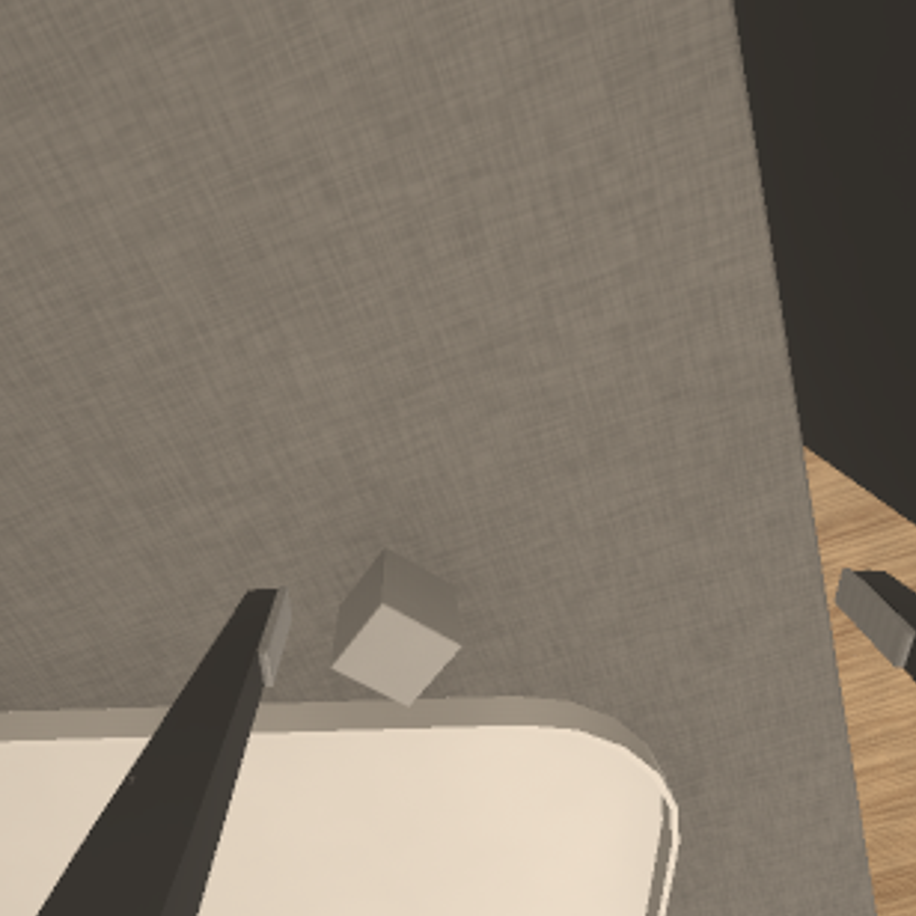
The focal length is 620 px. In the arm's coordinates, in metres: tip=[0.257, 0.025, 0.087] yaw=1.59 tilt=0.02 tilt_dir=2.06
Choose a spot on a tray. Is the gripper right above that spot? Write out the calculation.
Tray: at (295, 840)
Where the gripper would land: (504, 431)
Error right in the image ~ -0.078 m
Error up in the image ~ -0.168 m
Image right, in the arm's axes = (cos(yaw), sin(yaw)) = (cos(1.59), sin(1.59)) = (-0.019, 1.000)
Image up, in the arm's axes = (-sin(yaw), cos(yaw)) = (-1.000, -0.019)
Move = error right * image right + error up * image up = -0.078 * (-0.019, 1.000) + (-0.168) * (-1.000, -0.019) = (0.169, -0.075) m
Goal = tip + move = (0.257, 0.025) + (0.169, -0.075) = (0.426, -0.050) m
Distance to move = sqrt(0.169**2 + (-0.075)**2) = 0.185 m
Lined up (within 0.02 m)? 0.185 >= 0.02, so no
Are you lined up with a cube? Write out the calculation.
Cube: at (397, 629)
Where the gripper would land: (504, 431)
Error right in the image ~ -0.034 m
Error up in the image ~ -0.047 m
Image right, in the arm's axes = (cos(yaw), sin(yaw)) = (cos(1.59), sin(1.59)) = (-0.019, 1.000)
Image up, in the arm's axes = (-sin(yaw), cos(yaw)) = (-1.000, -0.019)
Move = error right * image right + error up * image up = -0.034 * (-0.019, 1.000) + (-0.047) * (-1.000, -0.019) = (0.048, -0.033) m
Goal = tip + move = (0.257, 0.025) + (0.048, -0.033) = (0.305, -0.008) m
Distance to move = sqrt(0.048**2 + (-0.033)**2) = 0.058 m
Lined up (within 0.02 m)? 0.058 >= 0.02, so no
